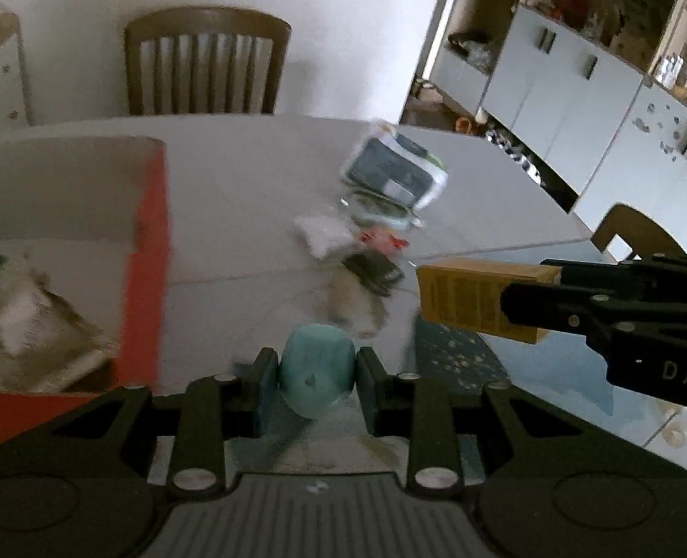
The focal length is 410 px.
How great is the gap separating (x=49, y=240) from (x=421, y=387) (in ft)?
1.184

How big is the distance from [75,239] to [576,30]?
2482 mm

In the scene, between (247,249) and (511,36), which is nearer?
(247,249)

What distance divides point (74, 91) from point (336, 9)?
809mm

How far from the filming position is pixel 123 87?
963 millimetres

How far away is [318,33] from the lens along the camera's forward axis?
1083 millimetres

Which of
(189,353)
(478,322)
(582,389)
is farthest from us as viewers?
(582,389)

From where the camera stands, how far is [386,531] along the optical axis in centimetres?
5.0

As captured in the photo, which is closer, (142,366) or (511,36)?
(142,366)

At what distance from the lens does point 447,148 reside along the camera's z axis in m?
0.615

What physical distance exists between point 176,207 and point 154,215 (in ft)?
0.442

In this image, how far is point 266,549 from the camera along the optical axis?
1.83 inches

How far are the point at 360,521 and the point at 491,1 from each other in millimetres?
3310

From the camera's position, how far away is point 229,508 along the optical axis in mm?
54

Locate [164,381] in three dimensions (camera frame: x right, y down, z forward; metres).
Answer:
(-0.124, 0.074, 0.265)

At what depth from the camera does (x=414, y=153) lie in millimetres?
452

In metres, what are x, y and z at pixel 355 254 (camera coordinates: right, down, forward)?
(0.011, -0.022, 0.372)

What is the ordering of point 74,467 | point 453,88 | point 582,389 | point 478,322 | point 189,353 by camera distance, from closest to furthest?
1. point 74,467
2. point 478,322
3. point 189,353
4. point 582,389
5. point 453,88

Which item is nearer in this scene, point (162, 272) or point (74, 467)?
point (74, 467)

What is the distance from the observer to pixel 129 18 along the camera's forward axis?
82.4 cm

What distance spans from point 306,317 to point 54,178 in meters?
0.242

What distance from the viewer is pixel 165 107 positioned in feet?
3.277

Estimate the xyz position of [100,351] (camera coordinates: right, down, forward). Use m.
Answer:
(-0.164, 0.052, 0.243)
